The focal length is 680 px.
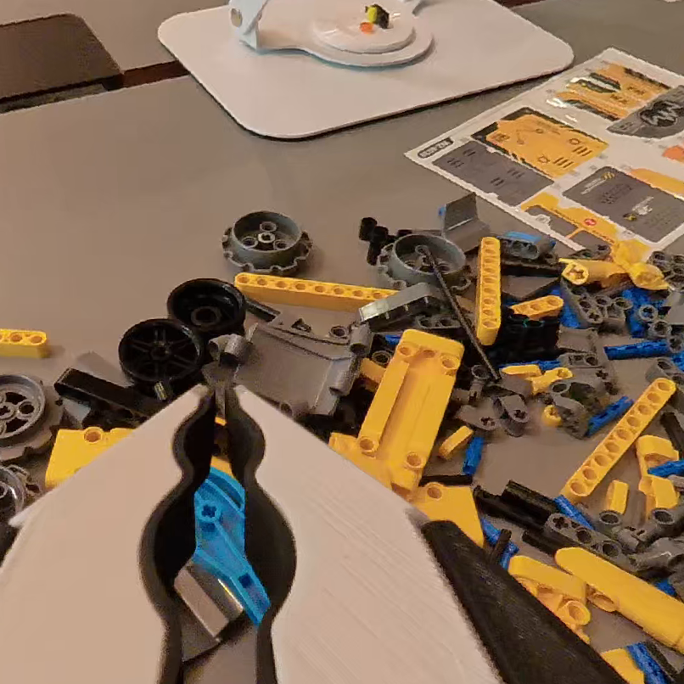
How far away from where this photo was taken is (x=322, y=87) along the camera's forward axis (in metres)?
0.43

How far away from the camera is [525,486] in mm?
235

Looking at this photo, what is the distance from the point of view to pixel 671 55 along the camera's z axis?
506mm

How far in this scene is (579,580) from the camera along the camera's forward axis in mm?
210

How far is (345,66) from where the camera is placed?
0.45 meters

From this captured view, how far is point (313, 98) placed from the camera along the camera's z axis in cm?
42.1

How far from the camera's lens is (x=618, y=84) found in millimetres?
471
